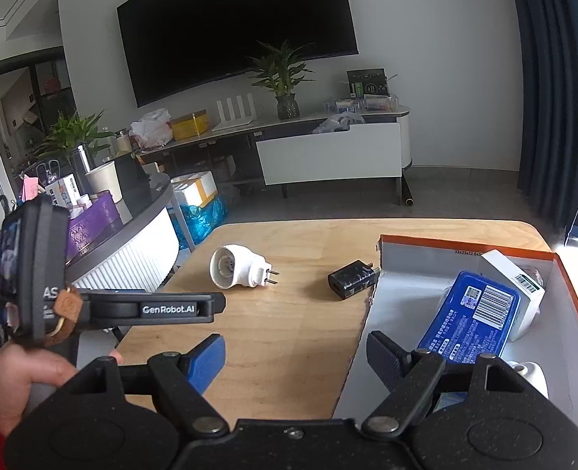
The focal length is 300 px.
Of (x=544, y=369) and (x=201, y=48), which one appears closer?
(x=544, y=369)

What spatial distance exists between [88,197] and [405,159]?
115.7cm

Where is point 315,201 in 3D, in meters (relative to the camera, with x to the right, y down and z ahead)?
(0.135, -0.172, 1.507)

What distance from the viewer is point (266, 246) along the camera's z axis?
0.462 m

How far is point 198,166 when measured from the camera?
147.0 centimetres

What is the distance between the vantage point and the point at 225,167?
1562 millimetres

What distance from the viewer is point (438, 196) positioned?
132.7cm

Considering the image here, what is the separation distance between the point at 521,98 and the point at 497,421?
173.0cm

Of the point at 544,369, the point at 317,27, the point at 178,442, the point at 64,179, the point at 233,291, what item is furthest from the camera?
the point at 317,27

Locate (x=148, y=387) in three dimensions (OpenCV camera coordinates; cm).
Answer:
(-4.5, 4.7, 7.8)

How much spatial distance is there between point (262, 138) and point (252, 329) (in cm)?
113.7

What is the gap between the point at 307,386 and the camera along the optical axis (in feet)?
0.774

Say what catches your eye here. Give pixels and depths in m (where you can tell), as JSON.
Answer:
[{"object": "curved counter", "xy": [132, 241]}, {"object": "purple tray", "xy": [92, 225], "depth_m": 0.493}, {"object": "box", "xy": [409, 284], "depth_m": 0.320}, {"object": "large dark television", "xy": [233, 37], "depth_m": 1.306}]

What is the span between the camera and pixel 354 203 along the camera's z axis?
55.23 inches

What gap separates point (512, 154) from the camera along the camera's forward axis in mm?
1271

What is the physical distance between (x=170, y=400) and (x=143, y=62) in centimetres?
200.2

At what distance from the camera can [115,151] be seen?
1589 mm

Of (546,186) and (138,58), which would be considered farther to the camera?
(138,58)
